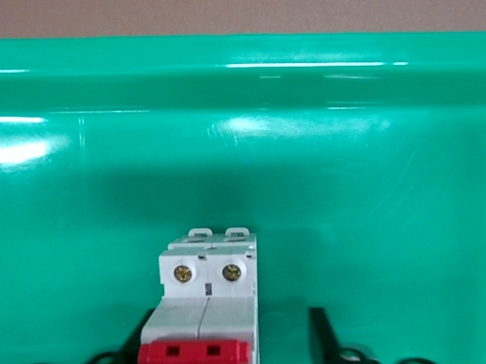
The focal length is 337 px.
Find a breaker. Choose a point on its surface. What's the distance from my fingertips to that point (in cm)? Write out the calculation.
Where the fingertips would meet: at (236, 321), depth ≈ 16.4 cm
Breaker: at (206, 301), depth ≈ 12.3 cm
Ahead = object depth - fingertip depth = 12.3 - 16.4 = -4.1 cm
Right of the fingertips ≈ -0.8 cm
Down from the fingertips ≈ -2.2 cm
Straight-line distance = sqrt(ahead^2 + right^2 + down^2) = sqrt((-4.1)^2 + (-0.8)^2 + (-2.2)^2) = 4.7 cm
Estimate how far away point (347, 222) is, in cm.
16.3
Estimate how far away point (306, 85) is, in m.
0.139
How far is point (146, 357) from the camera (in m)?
0.102
